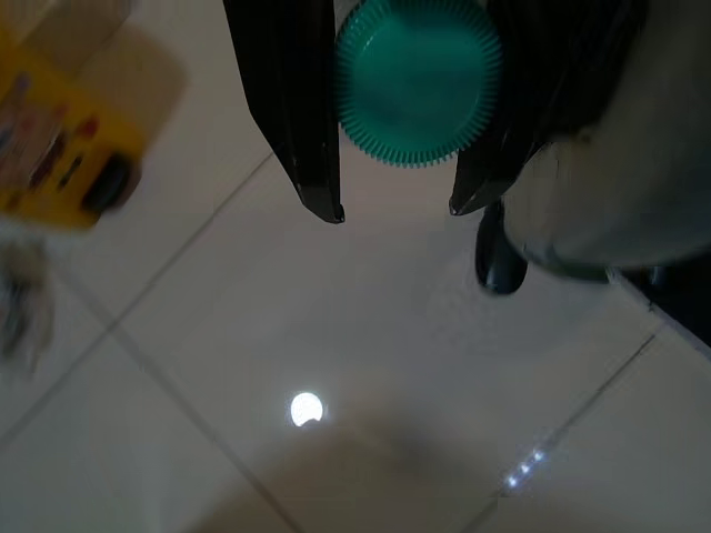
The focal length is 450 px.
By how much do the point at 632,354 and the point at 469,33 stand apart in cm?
57.5

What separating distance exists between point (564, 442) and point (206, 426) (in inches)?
18.05

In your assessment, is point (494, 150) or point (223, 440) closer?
point (494, 150)

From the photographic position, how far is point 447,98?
7.4cm

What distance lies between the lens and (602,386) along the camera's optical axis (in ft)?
1.745

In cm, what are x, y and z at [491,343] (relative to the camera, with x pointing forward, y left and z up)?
(55.7, -16.8, -10.2)

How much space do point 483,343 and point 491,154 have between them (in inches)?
20.03

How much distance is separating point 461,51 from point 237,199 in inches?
23.75

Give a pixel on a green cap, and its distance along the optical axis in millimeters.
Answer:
[416, 78], 72 millimeters

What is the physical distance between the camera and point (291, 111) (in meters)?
0.072

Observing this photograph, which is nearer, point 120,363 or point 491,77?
point 491,77

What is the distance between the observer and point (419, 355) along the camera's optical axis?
57.2cm

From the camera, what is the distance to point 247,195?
635 mm

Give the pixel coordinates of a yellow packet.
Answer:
(66, 133)

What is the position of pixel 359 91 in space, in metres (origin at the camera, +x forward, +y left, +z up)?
(0.074, -0.001, 0.028)

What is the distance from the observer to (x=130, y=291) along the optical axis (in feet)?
2.098

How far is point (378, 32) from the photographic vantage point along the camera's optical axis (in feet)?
0.225

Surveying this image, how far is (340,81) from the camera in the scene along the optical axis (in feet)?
0.239
